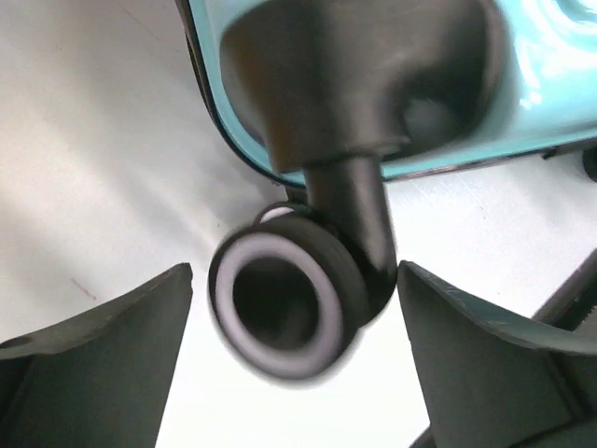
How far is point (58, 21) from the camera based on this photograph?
297mm

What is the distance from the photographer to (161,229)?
31.0 centimetres

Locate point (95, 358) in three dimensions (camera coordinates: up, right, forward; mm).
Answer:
(-29, -45, 80)

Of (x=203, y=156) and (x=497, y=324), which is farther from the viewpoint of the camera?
(x=203, y=156)

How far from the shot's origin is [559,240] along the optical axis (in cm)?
35.6

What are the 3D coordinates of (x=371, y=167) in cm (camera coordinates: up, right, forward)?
(2.3, 2.7, 13.8)

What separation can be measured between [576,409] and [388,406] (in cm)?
31.8

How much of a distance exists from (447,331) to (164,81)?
0.299 meters

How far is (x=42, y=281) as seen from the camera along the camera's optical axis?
0.985ft

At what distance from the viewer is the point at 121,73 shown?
0.994 ft

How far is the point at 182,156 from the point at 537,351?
295 mm

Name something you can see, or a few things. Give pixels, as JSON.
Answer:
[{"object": "black wheel", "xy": [284, 302]}]

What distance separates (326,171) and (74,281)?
26.7cm

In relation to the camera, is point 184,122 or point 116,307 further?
point 184,122

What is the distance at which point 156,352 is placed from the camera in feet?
0.371

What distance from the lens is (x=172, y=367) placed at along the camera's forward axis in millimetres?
128

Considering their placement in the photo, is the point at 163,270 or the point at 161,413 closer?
the point at 161,413

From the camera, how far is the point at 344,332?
0.128 metres
